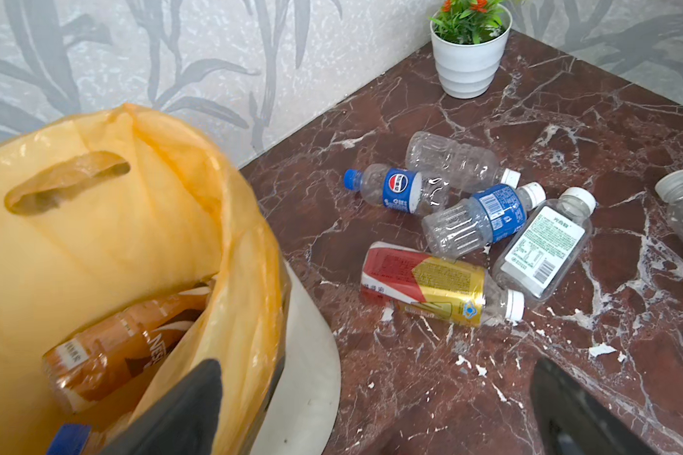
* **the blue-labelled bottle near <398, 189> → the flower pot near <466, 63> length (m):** 0.237
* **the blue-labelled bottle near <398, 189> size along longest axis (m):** 0.158
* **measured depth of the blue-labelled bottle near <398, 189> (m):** 0.459
